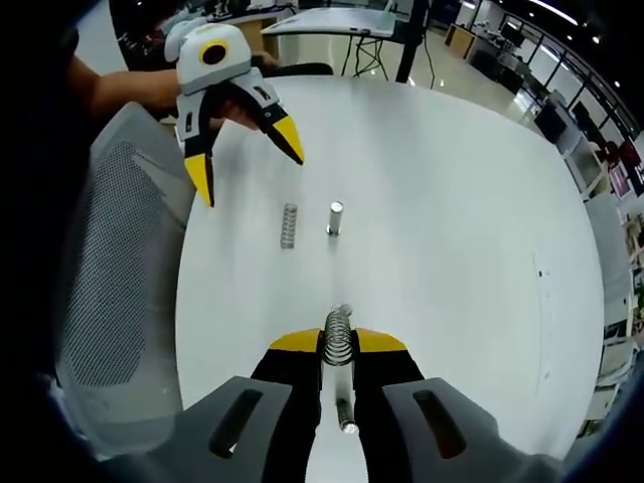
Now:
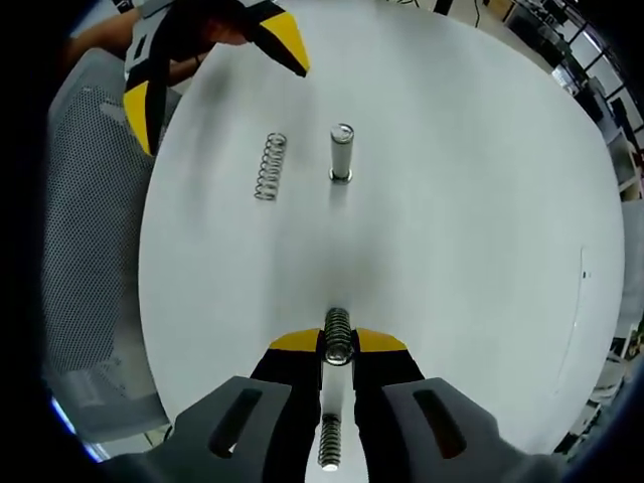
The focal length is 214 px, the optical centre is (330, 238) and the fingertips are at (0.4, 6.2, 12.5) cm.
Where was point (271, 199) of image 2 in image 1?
[291, 248]
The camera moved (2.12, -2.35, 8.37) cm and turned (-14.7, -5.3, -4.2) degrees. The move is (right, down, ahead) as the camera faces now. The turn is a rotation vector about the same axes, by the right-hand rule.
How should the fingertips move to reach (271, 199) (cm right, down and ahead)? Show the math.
In image 1: (291, 248)
Lens distortion: small
Corrected for the turn = (291, 248) rotated by (14.7, 5.3, 4.2) degrees = (312, 190)
Parallax in x = 312 - 271 = 41 px
Pixels from centre = 312 - 330 = -18 px
Depth = (focal length · move right - pixels from centre · move ahead) / parallax = (214 · 2.12 - (-18) · 8.37) / 41 = (453.68 - (-150.66)) / 41 = 604.34 / 41 = 14.7 cm
Right of the camera ≈ -4.3 cm
Down from the camera ≈ -2.8 cm
From the fingertips = (right, down, depth) - fingertips = (-4.3, -2.8, 14.7) - (0.4, 6.2, 12.5) = (-4.7, -9.0, 2.2) cm
Would the fingertips close on that exact spot? no
